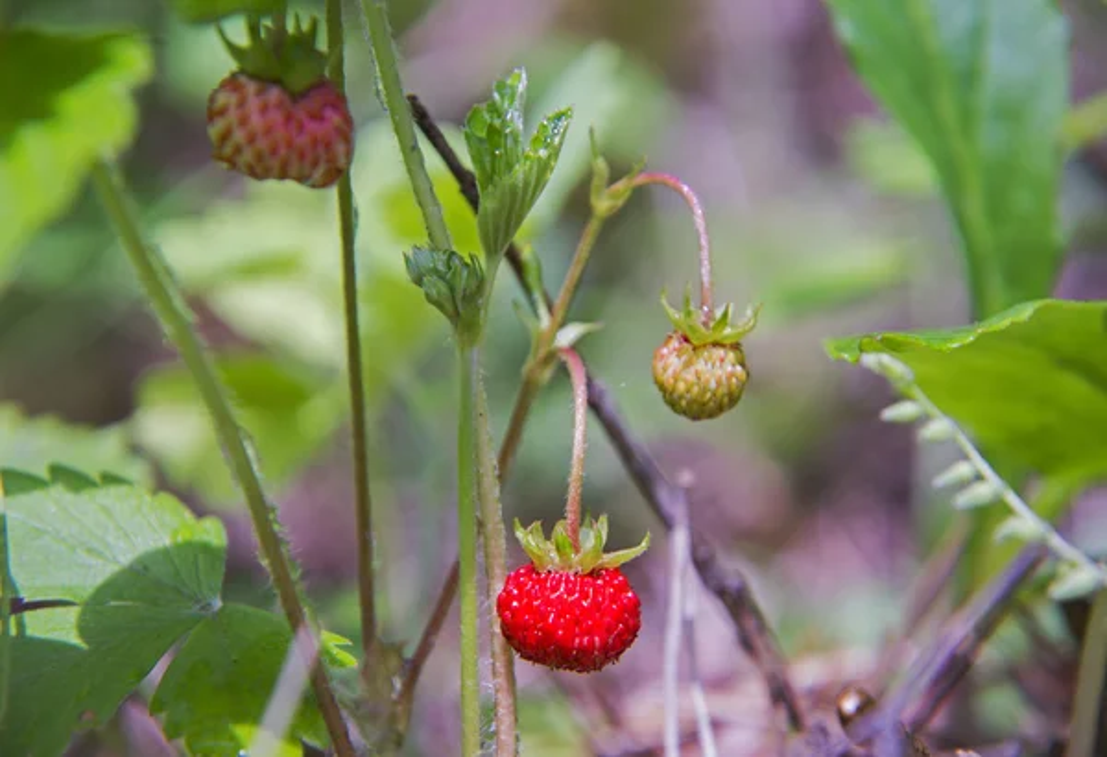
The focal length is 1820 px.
Where along the depth axis is the green stem at pixel [495, 571], counting from the camera?
148 mm.

depth from camera for the strawberry flesh at pixel [569, 617]
140 mm.

How far are the strawberry flesh at pixel [569, 617] and the thin branch at pixel [663, 493] from each other?
45 mm.

How much more depth does the spot at [19, 202] have than the reddish stalk at pixel [576, 444]?
51 mm.

How far is the spot at [1047, 85] from me, looking through this camera?
217 mm.

Tell me the distance between the camera and the thin branch at pixel [663, 493].
184 mm.

how far away is the spot at [404, 333] from the camera in this shot
262 mm.

